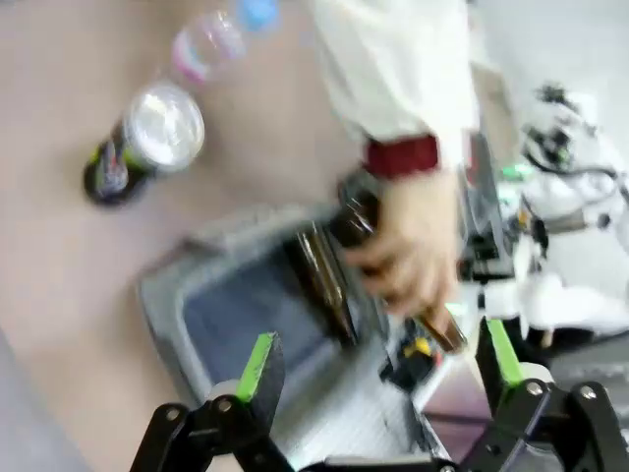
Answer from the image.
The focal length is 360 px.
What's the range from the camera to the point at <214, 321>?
The depth of the point at <214, 321> is 14 in.

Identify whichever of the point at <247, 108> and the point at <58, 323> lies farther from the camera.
In terms of distance to the camera, between the point at <247, 108> and the point at <58, 323> the larger belongs to the point at <247, 108>.

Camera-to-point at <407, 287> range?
The point at <407, 287> is at a depth of 12 in.

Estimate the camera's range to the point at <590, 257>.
The point at <590, 257> is at a depth of 106 in.

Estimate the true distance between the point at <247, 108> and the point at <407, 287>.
The distance separating the point at <247, 108> and the point at <407, 287> is roughly 11 in.

